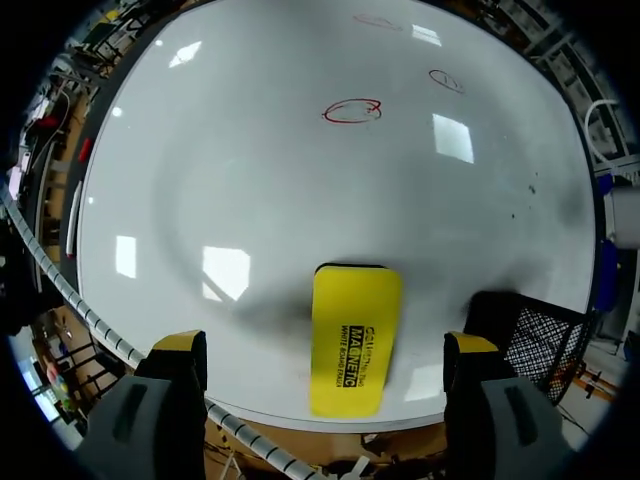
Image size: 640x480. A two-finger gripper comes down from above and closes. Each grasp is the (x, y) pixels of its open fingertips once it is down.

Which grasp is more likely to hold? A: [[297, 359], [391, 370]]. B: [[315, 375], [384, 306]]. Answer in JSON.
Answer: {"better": "A", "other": "too_narrow"}

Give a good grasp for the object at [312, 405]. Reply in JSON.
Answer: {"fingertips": [[296, 341], [397, 343]]}

